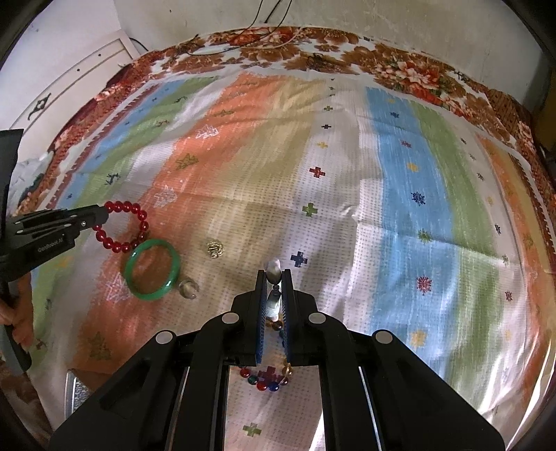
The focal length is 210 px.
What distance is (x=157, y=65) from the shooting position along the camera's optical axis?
58.8 centimetres

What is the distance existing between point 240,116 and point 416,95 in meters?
0.469

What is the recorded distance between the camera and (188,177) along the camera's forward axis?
272mm

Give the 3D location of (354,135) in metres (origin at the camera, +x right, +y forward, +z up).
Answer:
(0.119, 0.294, 0.141)

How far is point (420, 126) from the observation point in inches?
12.97

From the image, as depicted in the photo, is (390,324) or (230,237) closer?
(390,324)

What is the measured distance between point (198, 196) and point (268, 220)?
0.318 feet

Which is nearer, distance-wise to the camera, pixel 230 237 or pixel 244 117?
pixel 230 237

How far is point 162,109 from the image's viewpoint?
392mm

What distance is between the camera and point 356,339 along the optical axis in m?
0.069

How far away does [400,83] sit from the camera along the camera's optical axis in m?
0.423

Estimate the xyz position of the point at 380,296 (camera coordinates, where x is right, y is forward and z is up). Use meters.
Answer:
(0.100, 0.182, -0.068)

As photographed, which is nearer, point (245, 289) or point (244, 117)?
point (245, 289)

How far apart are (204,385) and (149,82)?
2.766ft

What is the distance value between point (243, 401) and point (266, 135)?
1.118 ft

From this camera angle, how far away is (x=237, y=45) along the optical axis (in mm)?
568

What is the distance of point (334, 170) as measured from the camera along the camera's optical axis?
0.259 m
